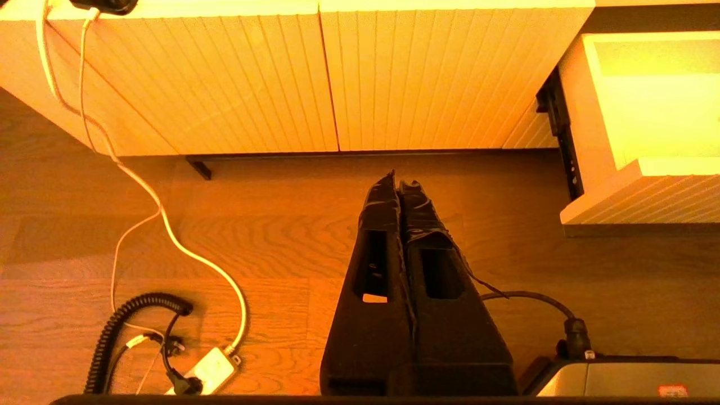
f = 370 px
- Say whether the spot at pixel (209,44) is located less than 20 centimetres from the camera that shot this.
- No
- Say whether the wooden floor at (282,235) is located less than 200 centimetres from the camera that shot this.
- Yes
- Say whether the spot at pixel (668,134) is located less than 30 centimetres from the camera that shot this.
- No
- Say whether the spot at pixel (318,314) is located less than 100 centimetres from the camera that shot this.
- Yes
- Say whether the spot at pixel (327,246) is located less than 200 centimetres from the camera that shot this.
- Yes
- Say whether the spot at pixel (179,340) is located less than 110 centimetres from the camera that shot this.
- Yes
